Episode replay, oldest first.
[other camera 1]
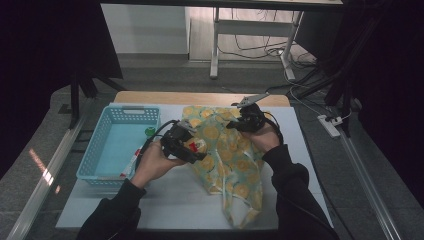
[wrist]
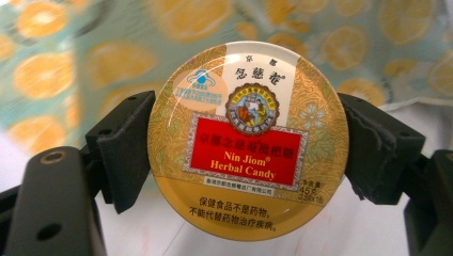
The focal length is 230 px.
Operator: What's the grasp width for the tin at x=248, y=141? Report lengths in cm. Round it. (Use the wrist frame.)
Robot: 6
